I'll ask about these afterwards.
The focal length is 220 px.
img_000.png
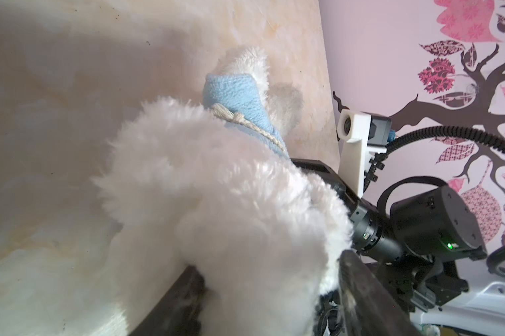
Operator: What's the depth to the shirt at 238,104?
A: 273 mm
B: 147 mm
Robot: B
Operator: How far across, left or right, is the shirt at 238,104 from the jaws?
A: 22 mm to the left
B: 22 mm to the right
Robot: A
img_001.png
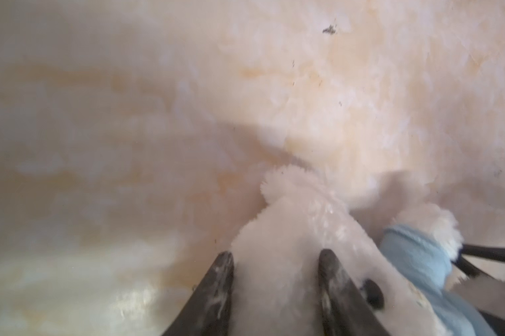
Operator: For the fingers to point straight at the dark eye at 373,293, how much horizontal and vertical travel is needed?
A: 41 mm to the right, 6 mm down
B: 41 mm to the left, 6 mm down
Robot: A
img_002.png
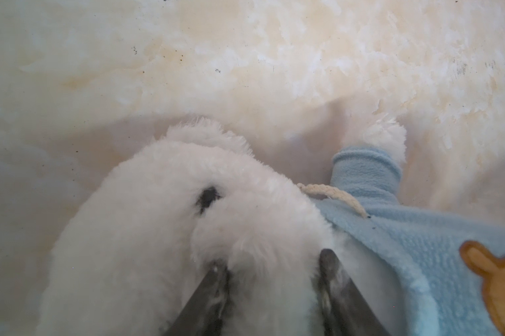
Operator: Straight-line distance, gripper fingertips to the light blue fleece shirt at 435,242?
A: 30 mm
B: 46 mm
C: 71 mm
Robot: C
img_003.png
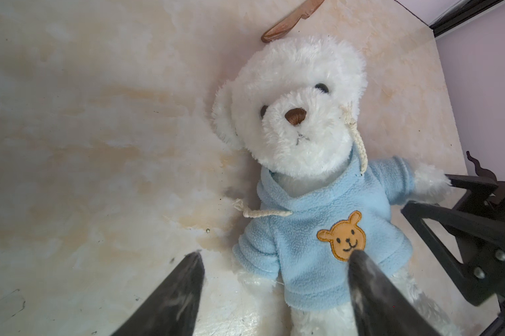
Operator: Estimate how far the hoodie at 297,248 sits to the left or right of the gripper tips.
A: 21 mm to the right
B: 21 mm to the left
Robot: A
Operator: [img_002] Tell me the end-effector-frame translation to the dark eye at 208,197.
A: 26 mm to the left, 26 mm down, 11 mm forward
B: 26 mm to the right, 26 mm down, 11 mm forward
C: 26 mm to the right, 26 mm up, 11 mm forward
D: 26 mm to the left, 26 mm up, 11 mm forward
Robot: D
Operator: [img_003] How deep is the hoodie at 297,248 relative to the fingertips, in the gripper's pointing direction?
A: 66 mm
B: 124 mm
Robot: A
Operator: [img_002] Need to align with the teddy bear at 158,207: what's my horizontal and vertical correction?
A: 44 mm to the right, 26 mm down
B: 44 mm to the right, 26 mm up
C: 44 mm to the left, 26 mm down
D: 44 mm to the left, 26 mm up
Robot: D
